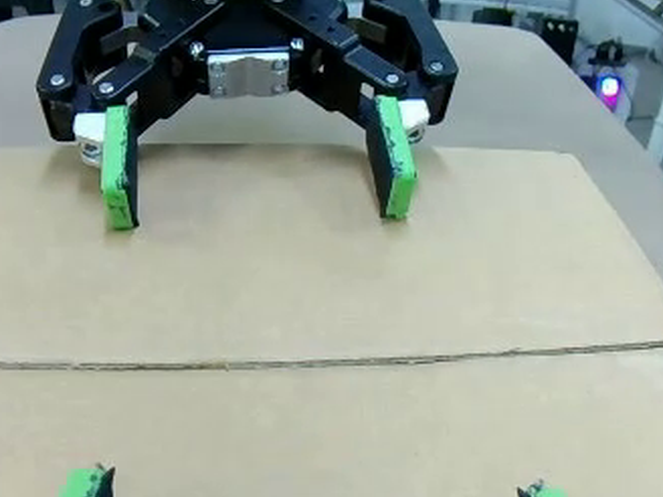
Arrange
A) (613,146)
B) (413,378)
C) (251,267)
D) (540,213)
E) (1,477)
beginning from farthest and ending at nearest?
(613,146)
(540,213)
(251,267)
(413,378)
(1,477)

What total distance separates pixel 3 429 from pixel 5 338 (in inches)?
1.47

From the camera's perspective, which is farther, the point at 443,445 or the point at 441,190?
the point at 441,190

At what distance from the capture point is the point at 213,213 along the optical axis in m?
0.24

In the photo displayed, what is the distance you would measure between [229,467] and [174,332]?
4.7 cm

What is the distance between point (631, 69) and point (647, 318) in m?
2.06

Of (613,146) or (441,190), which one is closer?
(441,190)

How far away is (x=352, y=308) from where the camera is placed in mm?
200

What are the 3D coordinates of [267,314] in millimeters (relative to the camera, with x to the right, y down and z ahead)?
(-17, 17, 195)

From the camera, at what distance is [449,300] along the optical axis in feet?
0.67

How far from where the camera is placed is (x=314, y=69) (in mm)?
279

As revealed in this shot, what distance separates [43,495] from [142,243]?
100 millimetres

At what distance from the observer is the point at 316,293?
7.99 inches

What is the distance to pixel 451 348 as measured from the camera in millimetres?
188

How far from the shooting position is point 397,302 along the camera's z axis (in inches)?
7.99

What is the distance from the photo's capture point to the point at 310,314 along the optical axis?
0.20 metres

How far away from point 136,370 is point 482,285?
0.10m

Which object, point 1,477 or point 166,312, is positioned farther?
point 166,312

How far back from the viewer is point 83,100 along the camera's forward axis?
245mm

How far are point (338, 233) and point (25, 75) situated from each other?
47.9cm

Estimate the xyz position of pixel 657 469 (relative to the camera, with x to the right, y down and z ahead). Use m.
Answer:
(0.079, 0.050, 0.157)

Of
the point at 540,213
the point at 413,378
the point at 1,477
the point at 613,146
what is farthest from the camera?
the point at 613,146

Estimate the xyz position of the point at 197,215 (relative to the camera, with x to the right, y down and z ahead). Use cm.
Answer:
(-4.4, -1.1, 24.0)
